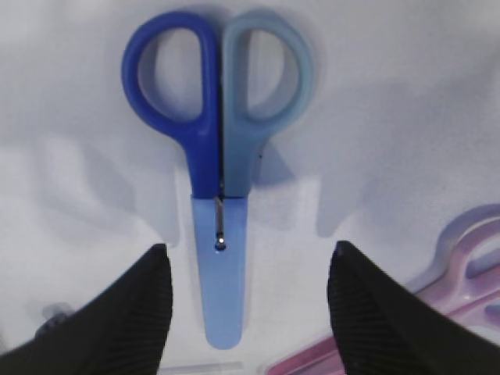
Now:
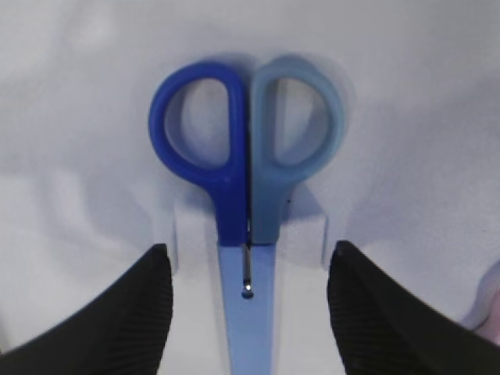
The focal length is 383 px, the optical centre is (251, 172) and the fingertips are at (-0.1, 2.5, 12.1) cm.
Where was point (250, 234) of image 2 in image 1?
[223, 188]
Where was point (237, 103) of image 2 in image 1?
[209, 55]
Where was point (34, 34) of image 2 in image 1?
out of view
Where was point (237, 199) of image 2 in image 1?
[210, 152]
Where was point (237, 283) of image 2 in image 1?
[211, 235]
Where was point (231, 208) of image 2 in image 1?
[204, 161]
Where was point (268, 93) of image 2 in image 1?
[240, 45]
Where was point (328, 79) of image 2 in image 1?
[299, 33]
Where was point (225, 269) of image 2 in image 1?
[198, 222]
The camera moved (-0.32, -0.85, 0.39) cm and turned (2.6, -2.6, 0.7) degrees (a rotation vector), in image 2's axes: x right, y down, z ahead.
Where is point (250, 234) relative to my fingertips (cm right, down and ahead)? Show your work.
In image 1: (223, 188)
Lens distortion: small
With the camera's turn undone = (223, 188) rotated by (-2.6, 2.6, -0.7) degrees = (241, 206)
Shift in y = 206 − 234 = -28 px
Pixels from centre = 206 − 172 = 34 px
Depth = (focal length × move down − pixels from centre × move ahead) ÷ shift = (383 × (-0.85) − 34 × 0.39) ÷ (-28) = (-325.55 − 13.26) ÷ (-28) = -338.81 ÷ (-28) = 12.1 cm
Right of the camera = (x − centre x) × depth ÷ focal length = (250 − 251) × 12.1 ÷ 383 = 0.0 cm
Down from the camera = (y − centre y) × depth ÷ focal length = (234 − 172) × 12.1 ÷ 383 = 2.0 cm
Offset = (right, down, depth) − fingertips = (0.0, 2.0, 12.1) − (-0.1, 2.5, 12.1) = (0.1, -0.5, 0.0) cm
Would the fingertips close on that exact spot? yes
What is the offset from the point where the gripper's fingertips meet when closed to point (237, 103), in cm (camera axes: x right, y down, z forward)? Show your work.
In image 1: (209, 55)
Lens distortion: small
With the camera's turn undone = (209, 55) rotated by (-2.6, 2.6, -0.7) degrees = (226, 75)
Shift in y = 75 − 103 = -28 px
Pixels from centre = 75 − 172 = -97 px
Depth = (focal length × move down − pixels from centre × move ahead) ÷ shift = (383 × (-0.85) − (-97) × 0.39) ÷ (-28) = (-325.55 − (-37.83)) ÷ (-28) = -287.72 ÷ (-28) = 10.3 cm
Right of the camera = (x − centre x) × depth ÷ focal length = (237 − 251) × 10.3 ÷ 383 = -0.4 cm
Down from the camera = (y − centre y) × depth ÷ focal length = (103 − 172) × 10.3 ÷ 383 = -1.9 cm
Offset = (right, down, depth) − fingertips = (-0.4, -1.9, 10.3) − (-0.1, 2.5, 12.1) = (-0.3, -4.4, -1.8) cm
Would the fingertips close on that exact spot? no
